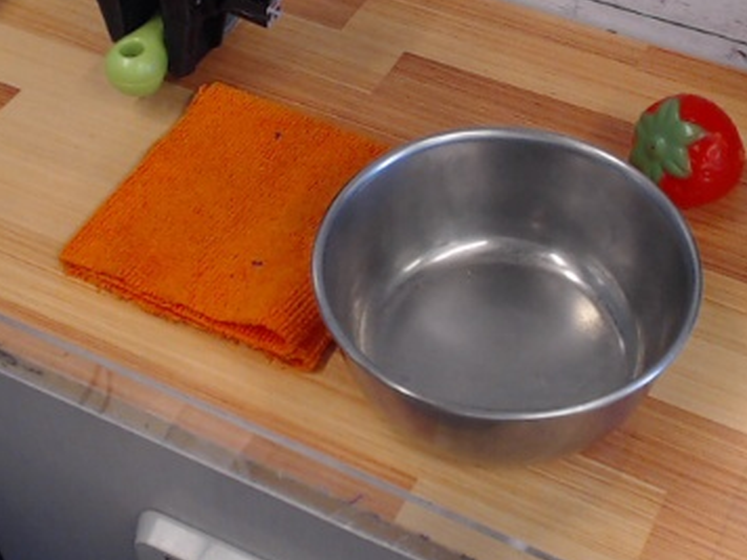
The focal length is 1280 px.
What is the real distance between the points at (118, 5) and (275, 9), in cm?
6.5
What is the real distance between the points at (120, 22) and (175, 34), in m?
0.027
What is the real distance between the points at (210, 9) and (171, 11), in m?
0.015
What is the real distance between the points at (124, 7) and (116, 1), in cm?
0.8
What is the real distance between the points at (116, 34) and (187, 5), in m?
0.050
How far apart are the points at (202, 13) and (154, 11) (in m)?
0.051
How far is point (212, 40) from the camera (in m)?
0.517
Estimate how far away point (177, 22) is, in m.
0.485
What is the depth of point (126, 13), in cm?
50.5
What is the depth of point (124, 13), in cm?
50.3
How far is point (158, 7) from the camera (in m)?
0.525
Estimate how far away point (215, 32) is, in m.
0.516
